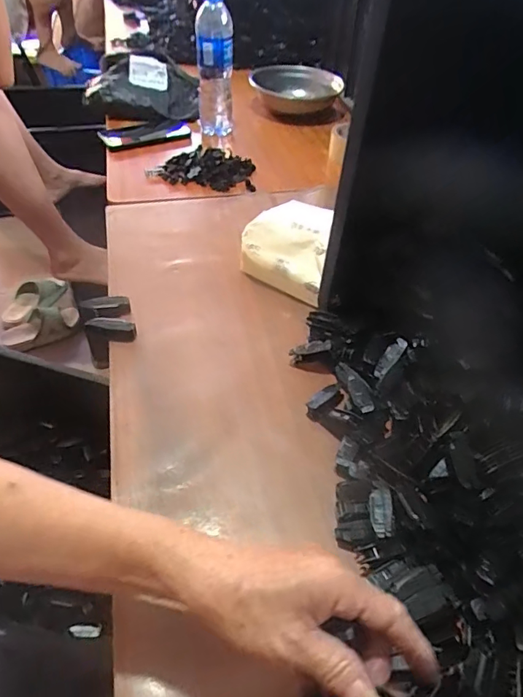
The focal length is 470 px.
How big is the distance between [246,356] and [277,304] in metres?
0.099

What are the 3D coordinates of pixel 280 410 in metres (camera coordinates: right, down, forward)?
(0.020, 0.065, 0.491)

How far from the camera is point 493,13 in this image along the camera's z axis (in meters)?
0.365

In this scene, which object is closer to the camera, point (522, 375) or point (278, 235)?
point (522, 375)

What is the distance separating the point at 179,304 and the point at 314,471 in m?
0.272

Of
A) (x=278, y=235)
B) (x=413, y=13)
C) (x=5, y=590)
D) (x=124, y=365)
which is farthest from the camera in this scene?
(x=5, y=590)

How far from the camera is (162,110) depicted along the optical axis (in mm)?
989

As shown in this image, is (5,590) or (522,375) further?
(5,590)

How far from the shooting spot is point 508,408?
1.353ft

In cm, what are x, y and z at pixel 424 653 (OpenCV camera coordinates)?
(8.9, 16.6, 25.6)

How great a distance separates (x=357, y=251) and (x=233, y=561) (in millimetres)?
361

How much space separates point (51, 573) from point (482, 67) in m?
0.499

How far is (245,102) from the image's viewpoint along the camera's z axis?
3.527 ft

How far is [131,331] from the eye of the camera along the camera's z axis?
0.539 meters

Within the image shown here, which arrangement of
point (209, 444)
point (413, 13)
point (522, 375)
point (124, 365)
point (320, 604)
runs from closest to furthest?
point (320, 604) → point (413, 13) → point (522, 375) → point (209, 444) → point (124, 365)

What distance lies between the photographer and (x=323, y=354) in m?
0.527

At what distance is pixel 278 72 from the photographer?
111.4 cm

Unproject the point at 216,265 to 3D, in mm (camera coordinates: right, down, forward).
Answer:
(-62, -115, 653)

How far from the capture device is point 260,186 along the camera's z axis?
2.665 feet

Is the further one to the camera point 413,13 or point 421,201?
point 421,201

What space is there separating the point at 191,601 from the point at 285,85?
117.0 centimetres

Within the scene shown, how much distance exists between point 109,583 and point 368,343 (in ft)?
1.146

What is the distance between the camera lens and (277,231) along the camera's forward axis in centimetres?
60.3
